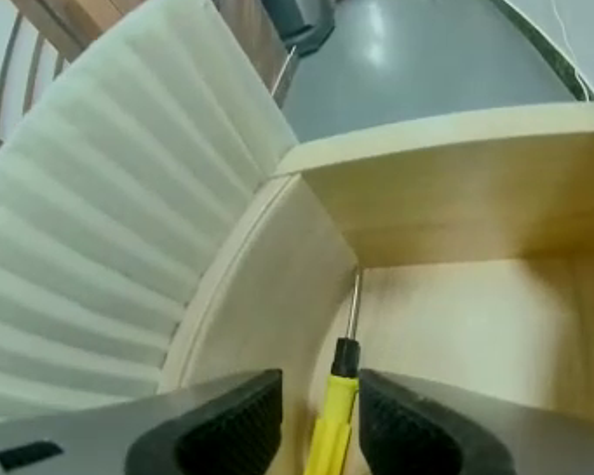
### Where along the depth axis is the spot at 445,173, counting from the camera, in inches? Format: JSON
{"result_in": 3.5}

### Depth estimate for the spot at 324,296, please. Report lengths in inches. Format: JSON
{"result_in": 5.6}

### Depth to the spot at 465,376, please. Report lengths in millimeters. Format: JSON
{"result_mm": 116}

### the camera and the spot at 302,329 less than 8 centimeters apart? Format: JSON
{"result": false}

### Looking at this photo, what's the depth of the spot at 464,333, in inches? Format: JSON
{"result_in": 5.0}

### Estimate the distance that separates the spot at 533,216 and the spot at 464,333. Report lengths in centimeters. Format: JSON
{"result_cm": 7.3}

